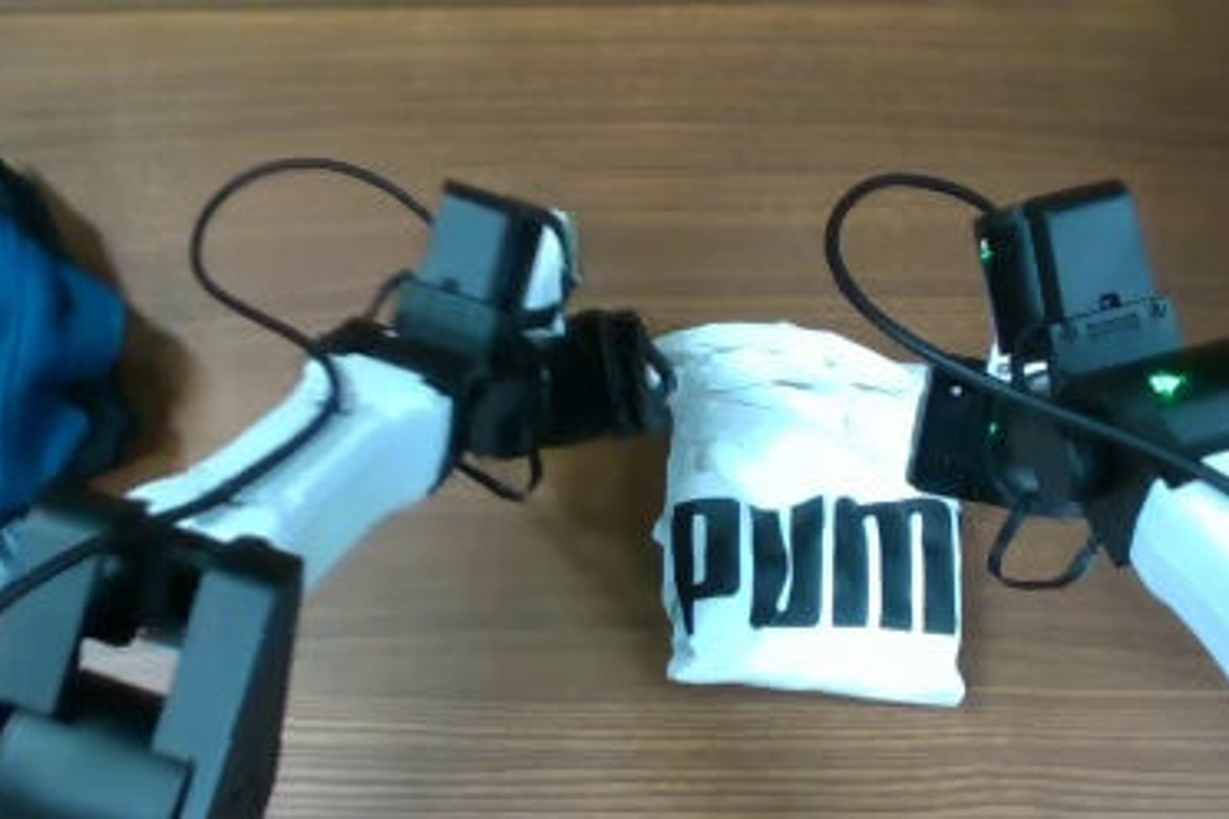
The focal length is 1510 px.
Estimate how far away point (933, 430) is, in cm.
71.7
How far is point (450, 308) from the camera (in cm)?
73.0
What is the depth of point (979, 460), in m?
0.703
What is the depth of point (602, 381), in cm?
82.7
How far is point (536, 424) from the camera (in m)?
0.819
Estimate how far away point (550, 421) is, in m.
0.825
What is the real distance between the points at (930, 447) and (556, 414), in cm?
21.3
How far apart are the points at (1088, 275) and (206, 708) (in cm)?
37.1
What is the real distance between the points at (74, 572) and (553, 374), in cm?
36.5
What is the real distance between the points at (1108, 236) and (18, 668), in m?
0.434
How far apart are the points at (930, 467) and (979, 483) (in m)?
0.025
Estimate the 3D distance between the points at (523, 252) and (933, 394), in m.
0.212
